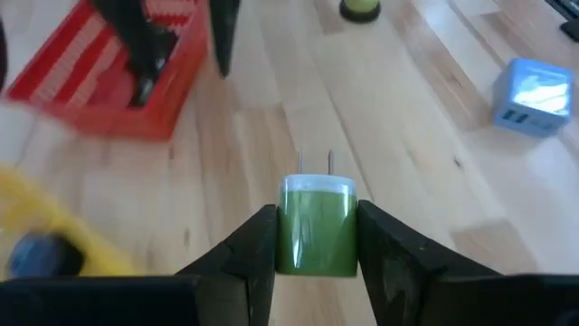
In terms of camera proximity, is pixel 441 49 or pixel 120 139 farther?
pixel 441 49

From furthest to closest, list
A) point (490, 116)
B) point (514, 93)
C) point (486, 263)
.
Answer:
point (490, 116) > point (514, 93) > point (486, 263)

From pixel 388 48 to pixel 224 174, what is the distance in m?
0.206

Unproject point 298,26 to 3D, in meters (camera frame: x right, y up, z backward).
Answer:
(0.008, 0.151, -0.316)

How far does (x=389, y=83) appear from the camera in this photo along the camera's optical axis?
270 mm

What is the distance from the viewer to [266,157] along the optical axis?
235 millimetres

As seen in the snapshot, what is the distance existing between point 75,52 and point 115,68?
0.113 feet

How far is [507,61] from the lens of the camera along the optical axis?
281 mm

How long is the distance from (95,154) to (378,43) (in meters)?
0.283

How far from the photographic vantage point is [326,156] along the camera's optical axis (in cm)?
23.4

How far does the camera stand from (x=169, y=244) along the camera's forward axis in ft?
0.664

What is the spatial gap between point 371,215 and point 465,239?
145 mm

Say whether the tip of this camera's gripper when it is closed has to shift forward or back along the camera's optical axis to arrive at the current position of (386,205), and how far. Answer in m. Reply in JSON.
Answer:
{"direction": "forward", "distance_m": 0.102}

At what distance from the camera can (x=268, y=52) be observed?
29.7 centimetres

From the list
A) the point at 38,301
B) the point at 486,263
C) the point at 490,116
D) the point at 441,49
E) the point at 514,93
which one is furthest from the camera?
the point at 441,49

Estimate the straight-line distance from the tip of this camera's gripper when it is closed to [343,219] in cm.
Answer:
1.5

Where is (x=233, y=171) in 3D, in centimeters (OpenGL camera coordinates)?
(-4.5, -0.4, -23.0)

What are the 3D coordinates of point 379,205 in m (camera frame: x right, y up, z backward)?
(0.064, -0.028, -0.212)

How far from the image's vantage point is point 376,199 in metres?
0.215

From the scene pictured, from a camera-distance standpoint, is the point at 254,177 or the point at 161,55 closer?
the point at 254,177

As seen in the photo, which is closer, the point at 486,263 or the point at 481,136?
the point at 486,263

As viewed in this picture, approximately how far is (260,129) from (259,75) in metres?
0.064

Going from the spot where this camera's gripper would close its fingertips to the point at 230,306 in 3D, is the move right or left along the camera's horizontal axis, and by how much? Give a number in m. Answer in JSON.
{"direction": "left", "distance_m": 0.020}

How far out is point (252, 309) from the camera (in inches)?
2.56

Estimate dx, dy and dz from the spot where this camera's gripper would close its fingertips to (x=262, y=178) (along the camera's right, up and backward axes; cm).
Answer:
(-3.2, 0.9, -11.6)

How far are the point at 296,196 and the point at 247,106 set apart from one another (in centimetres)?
18.1

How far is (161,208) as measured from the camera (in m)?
0.216
